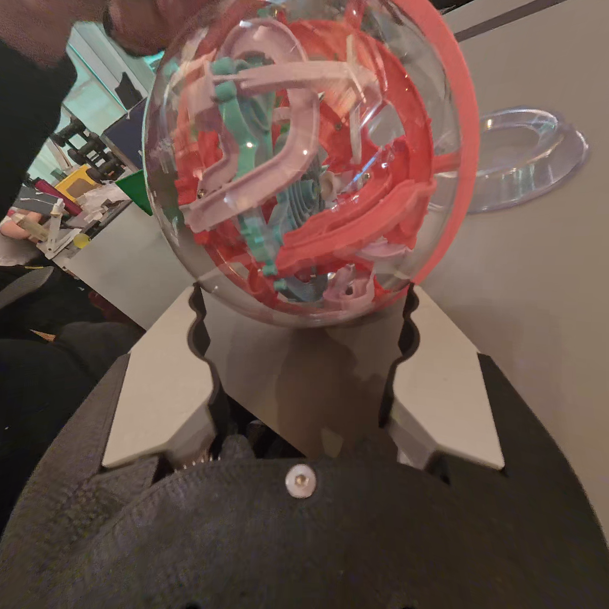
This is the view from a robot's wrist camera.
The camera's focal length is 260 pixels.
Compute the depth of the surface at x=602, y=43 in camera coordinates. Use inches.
Maybe 9.0 inches.
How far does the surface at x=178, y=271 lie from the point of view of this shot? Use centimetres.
36.1 centimetres, roughly.
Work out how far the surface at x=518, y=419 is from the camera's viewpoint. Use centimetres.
Estimated at 6.5 centimetres.
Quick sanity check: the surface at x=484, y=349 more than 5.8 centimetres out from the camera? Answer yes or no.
Yes
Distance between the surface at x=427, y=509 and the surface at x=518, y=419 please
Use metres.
About 0.039 metres, straight-line.
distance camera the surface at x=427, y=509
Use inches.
I'd estimate 1.8 inches.
